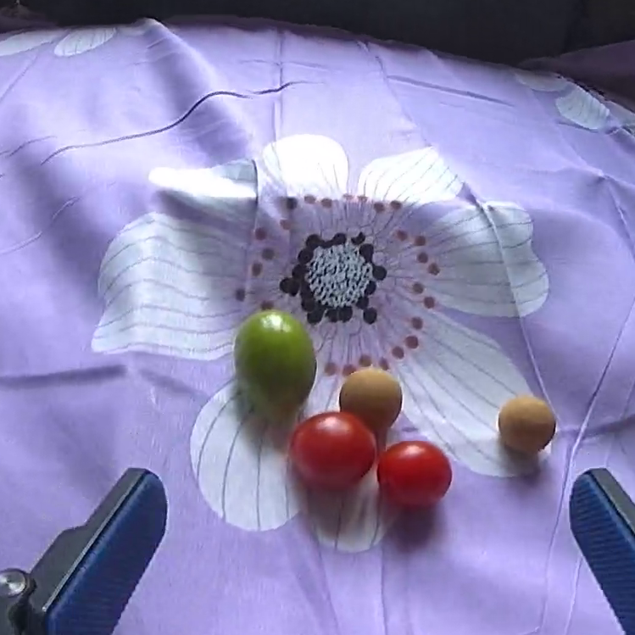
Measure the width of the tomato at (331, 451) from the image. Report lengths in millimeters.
33 millimeters.
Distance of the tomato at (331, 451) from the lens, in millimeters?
184 millimeters.
